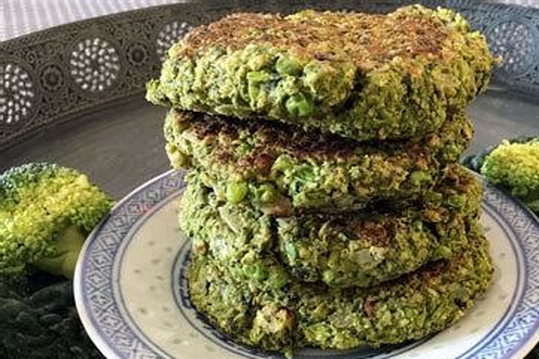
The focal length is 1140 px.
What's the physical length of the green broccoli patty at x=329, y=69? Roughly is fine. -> 10 cm
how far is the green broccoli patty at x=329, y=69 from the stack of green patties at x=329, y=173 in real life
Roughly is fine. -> 3 cm
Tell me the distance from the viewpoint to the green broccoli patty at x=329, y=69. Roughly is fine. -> 33 cm
